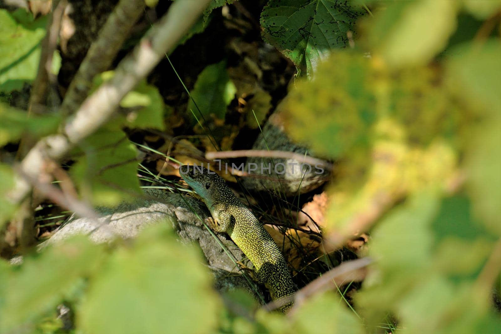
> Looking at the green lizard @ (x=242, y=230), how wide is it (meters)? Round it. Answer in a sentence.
The estimated width of the green lizard @ (x=242, y=230) is 0.02 meters.
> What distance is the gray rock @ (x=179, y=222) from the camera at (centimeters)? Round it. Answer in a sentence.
The camera is separated from the gray rock @ (x=179, y=222) by 27 centimeters.
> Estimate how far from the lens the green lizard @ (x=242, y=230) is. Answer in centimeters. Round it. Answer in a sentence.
Seen from the camera, the green lizard @ (x=242, y=230) lies at a depth of 33 centimeters.
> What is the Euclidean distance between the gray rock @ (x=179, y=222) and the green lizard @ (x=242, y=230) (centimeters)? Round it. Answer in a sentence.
The segment joining the gray rock @ (x=179, y=222) and the green lizard @ (x=242, y=230) has a length of 7 centimeters.
